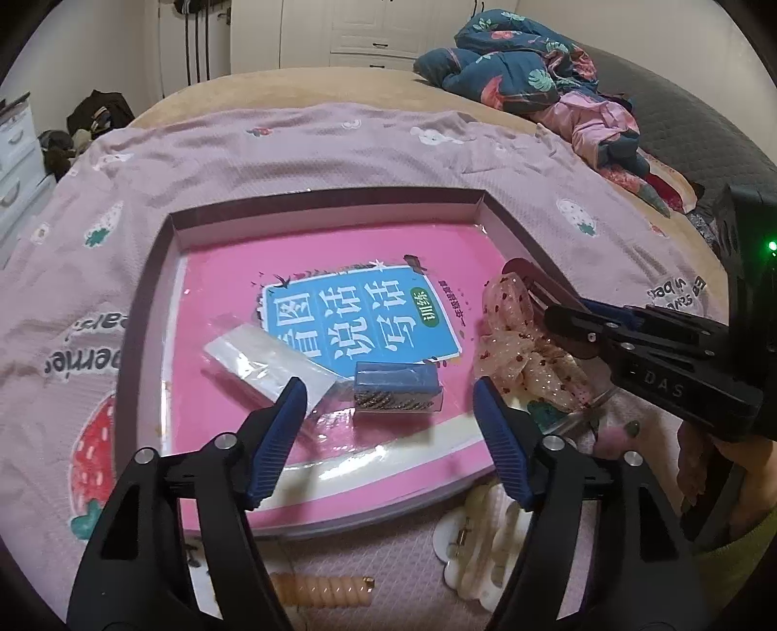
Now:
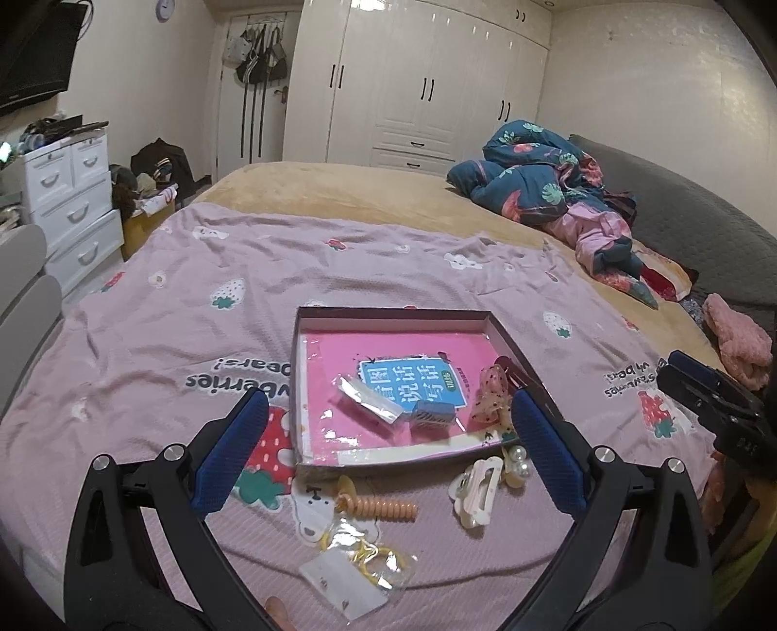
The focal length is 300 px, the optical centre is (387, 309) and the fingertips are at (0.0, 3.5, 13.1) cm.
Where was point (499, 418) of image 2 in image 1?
[525, 381]
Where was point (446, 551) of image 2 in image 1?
out of view
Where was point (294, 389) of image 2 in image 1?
[137, 357]
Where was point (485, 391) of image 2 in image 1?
[494, 325]
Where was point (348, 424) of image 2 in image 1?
[233, 416]
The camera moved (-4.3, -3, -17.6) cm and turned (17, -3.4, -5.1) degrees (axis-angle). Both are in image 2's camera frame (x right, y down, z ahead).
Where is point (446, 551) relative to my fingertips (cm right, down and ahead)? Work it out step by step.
Match in image 1: out of view, so can't triangulate
Estimated depth ≈ 19.8 cm
Right of the camera ≈ 5.2 cm
Down from the camera ≈ 21.5 cm
Offset = (right, down, depth) − fingertips = (5.2, 21.5, 19.8) − (0.0, 3.5, 13.1) = (5.2, 18.0, 6.7) cm
Would closing now pinch that exact spot? no
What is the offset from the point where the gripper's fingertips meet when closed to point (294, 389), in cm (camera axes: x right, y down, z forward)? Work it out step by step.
Match in image 1: (137, 357)
Lens distortion: too large to triangulate
Estimated depth ≈ 29.3 cm
Right of the camera ≈ -9.7 cm
Down from the camera ≈ 8.3 cm
Offset = (right, down, depth) − fingertips = (-9.7, 8.3, 29.3) − (0.0, 3.5, 13.1) = (-9.7, 4.8, 16.2) cm
Would closing now pinch that exact spot? no
